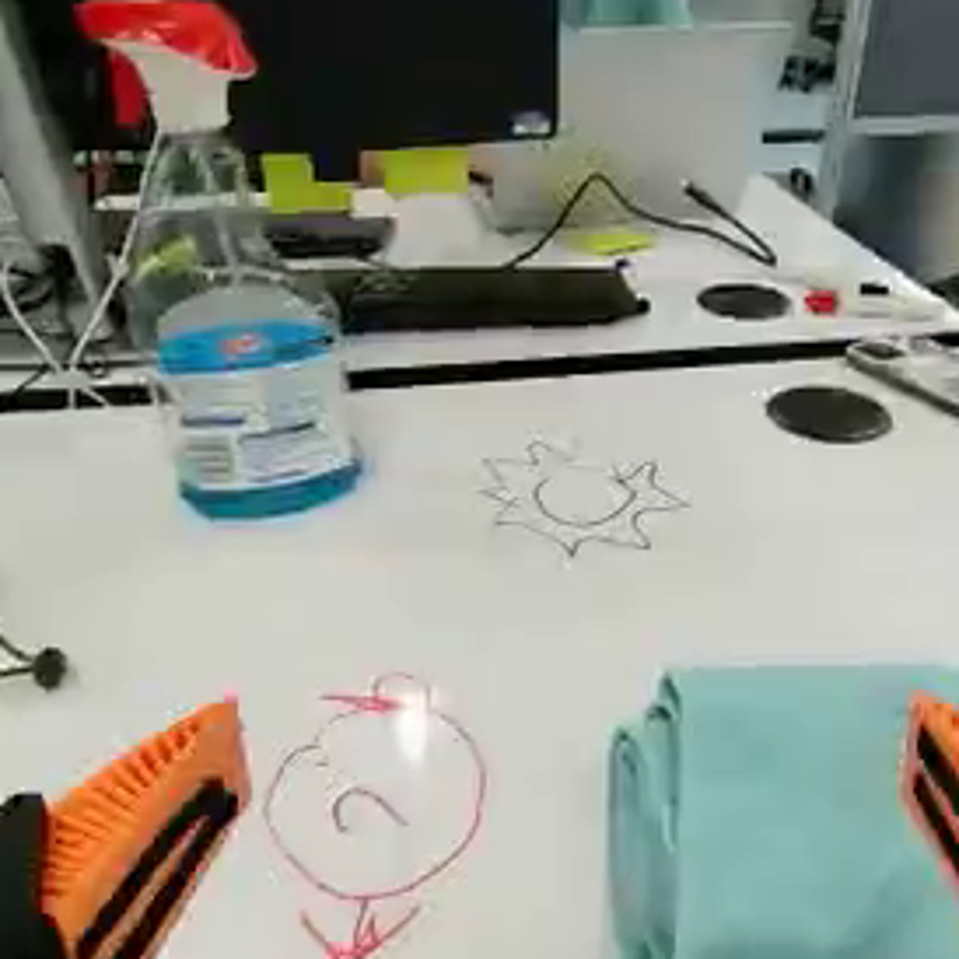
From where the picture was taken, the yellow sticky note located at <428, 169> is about 78.0 centimeters away.
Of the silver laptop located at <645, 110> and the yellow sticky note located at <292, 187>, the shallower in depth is the yellow sticky note.
